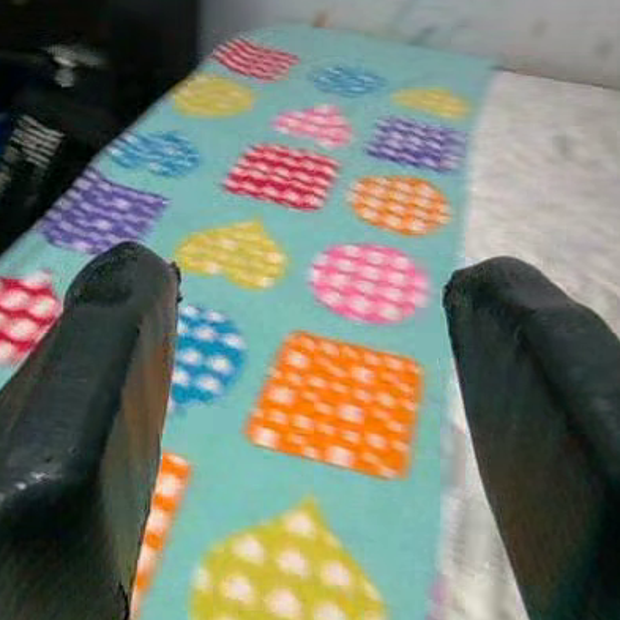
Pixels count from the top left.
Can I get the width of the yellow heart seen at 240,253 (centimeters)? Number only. 11.6
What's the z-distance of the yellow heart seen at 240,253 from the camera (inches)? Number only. 28.4
